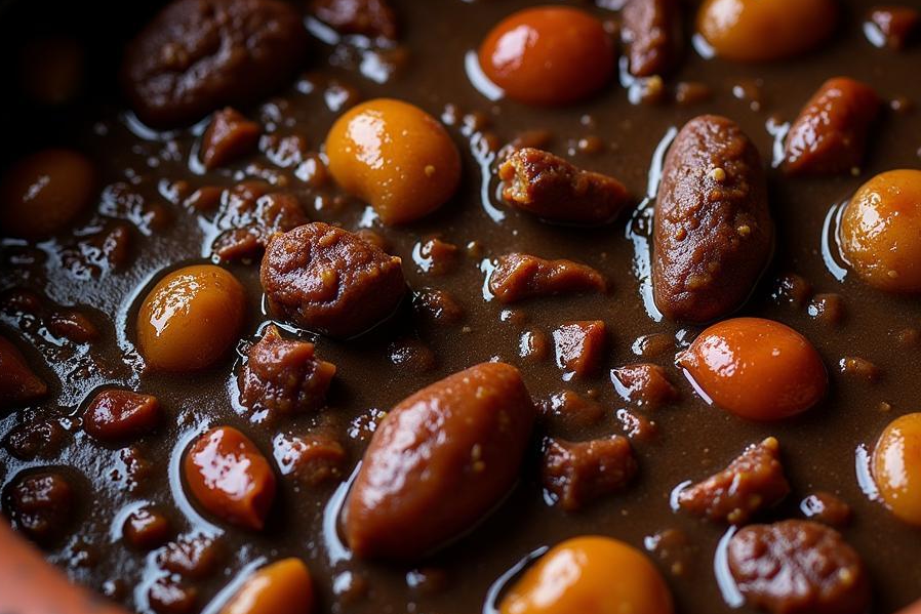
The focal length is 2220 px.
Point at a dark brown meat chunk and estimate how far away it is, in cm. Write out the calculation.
Pixel: (710, 222)
Opposite edges: (699, 322), (720, 116)
Size in the image = √((720 - 699)² + (322 - 116)²) = 207 px
True size ≈ 1.9 cm
Distance from the camera = focal length · true size / size in the image = 2220 · 1.9 / 207 = 20.4 cm
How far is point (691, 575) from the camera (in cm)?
19.0
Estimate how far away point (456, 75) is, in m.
0.227
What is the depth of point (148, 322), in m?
0.206
